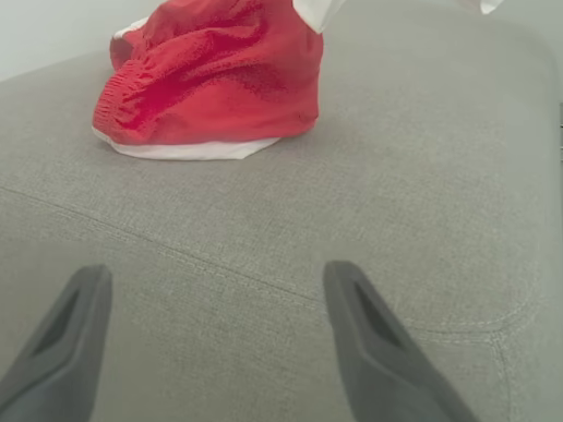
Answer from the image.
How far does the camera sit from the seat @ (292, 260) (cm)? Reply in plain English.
Looking through the camera, the seat @ (292, 260) is about 31.1 cm away.
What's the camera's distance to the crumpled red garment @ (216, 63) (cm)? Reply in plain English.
The crumpled red garment @ (216, 63) appears at a camera distance of 36.3 cm.
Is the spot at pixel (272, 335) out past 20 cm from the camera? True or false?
true
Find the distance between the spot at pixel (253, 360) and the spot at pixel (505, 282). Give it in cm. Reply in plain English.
Straight-line distance, the spot at pixel (253, 360) to the spot at pixel (505, 282): 15.2 cm.
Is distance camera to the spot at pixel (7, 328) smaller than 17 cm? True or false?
false
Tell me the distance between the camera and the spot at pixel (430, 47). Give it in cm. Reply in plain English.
The camera is separated from the spot at pixel (430, 47) by 69.1 cm.
